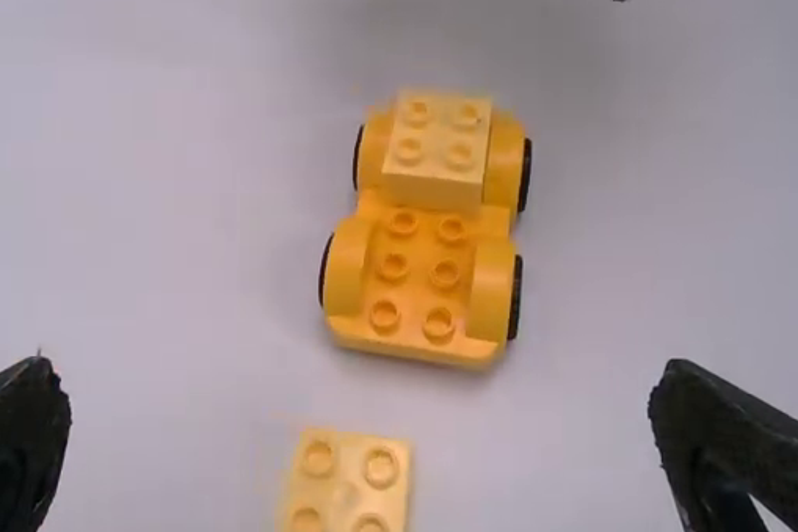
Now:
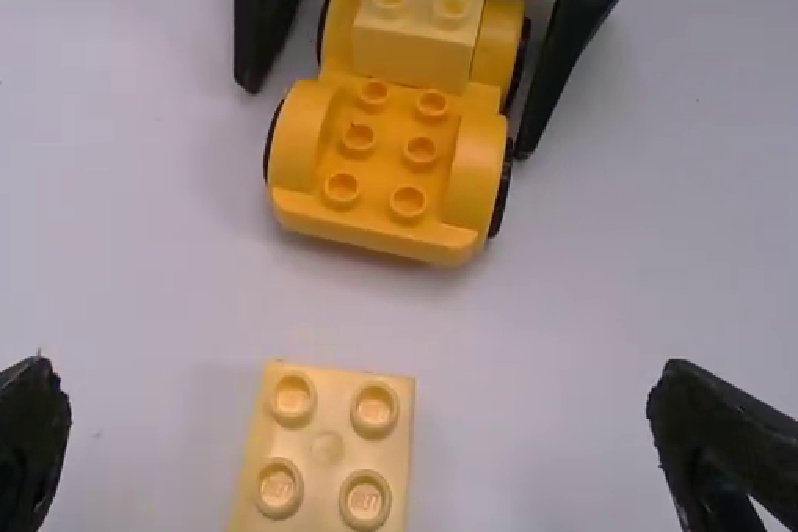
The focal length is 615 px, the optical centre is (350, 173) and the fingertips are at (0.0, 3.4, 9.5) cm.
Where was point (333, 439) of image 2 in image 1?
[349, 488]
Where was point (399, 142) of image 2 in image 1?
[427, 267]
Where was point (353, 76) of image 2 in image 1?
[385, 206]
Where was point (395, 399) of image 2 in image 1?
[396, 458]
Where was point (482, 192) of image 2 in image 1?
[498, 308]
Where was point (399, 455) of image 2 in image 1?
[398, 502]
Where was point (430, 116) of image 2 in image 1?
[451, 241]
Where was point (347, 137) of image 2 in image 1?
[384, 265]
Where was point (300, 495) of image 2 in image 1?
[322, 531]
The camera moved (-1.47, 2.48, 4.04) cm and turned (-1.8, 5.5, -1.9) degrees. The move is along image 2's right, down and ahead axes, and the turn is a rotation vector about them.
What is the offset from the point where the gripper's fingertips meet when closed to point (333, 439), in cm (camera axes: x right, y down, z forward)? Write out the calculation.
Match in image 1: (349, 488)
Lens distortion: small
With the camera's turn undone = (349, 488) rotated by (1.8, -5.5, 1.9) degrees = (280, 464)
Shift in x = 280 - 333 = -53 px
Pixels from centre = 280 - 350 = -70 px
Depth = (focal length · move right - pixels from centre · move ahead) / shift = (615 · (-1.47) - (-70) · 4.04) / (-53) = (-904.05 - (-282.8)) / (-53) = -621.25 / (-53) = 11.7 cm
Right of the camera = (x - centre x) · depth / focal length = (333 - 350) · 11.7 / 615 = -0.3 cm
Down from the camera = (y - centre y) · depth / focal length = (439 - 173) · 11.7 / 615 = 5.1 cm
From the fingertips = (right, down, depth) - fingertips = (-0.3, 5.1, 11.7) - (0.0, 3.4, 9.5) = (-0.3, 1.7, 2.2) cm
Between the fingers? no
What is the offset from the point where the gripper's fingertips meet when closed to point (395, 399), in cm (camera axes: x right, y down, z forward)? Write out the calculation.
Match in image 1: (396, 458)
Lens distortion: small
With the camera's turn undone = (396, 458) rotated by (1.8, -5.5, 1.9) degrees = (328, 435)
Shift in x = 328 - 395 = -67 px
Pixels from centre = 328 - 350 = -22 px
Depth = (focal length · move right - pixels from centre · move ahead) / shift = (615 · (-1.47) - (-22) · 4.04) / (-67) = (-904.05 - (-88.88)) / (-67) = -815.17 / (-67) = 12.2 cm
Right of the camera = (x - centre x) · depth / focal length = (395 - 350) · 12.2 / 615 = 0.9 cm
Down from the camera = (y - centre y) · depth / focal length = (399 - 173) · 12.2 / 615 = 4.5 cm
From the fingertips = (right, down, depth) - fingertips = (0.9, 4.5, 12.2) - (0.0, 3.4, 9.5) = (0.9, 1.1, 2.7) cm
Between the fingers? no
